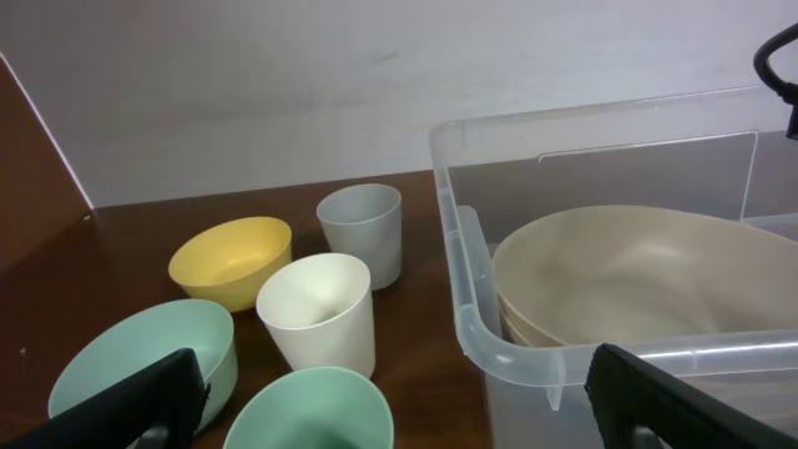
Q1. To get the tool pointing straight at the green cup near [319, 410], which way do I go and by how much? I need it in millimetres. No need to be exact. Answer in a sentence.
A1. The in-plane displacement between the gripper axis and the green cup near [319, 410] amounts to 42mm left and 111mm down.

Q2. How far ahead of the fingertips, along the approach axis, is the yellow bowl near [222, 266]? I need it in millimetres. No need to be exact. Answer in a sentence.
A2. Depth-wise, along the approach, the yellow bowl lies in front of the fingers by 307mm.

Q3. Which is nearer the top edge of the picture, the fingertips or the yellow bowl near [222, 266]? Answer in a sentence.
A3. The yellow bowl near [222, 266] is closer to the top edge than the fingertips.

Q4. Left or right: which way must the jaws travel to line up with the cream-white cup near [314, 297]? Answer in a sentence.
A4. To center on the cream-white cup near [314, 297], the arm must translate left.

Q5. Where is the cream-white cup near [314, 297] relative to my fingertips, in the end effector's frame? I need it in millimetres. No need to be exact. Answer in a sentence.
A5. In the gripper's frame, the offset from the fingertips to the cream-white cup near [314, 297] is 65mm left, 113mm down and 183mm forward.

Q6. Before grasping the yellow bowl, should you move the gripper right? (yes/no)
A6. no

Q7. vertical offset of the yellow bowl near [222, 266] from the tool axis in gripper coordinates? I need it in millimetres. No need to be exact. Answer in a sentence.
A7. In the tool frame, the vertical correction needed to align with the yellow bowl near [222, 266] is 163mm down.

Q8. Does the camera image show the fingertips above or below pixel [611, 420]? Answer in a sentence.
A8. The fingertips appear above pixel [611, 420] in the camera image.

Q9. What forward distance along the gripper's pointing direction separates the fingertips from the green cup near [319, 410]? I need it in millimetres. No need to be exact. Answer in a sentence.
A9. In the pointing direction, the distance still to close between the jaws and the green cup near [319, 410] is 79mm.

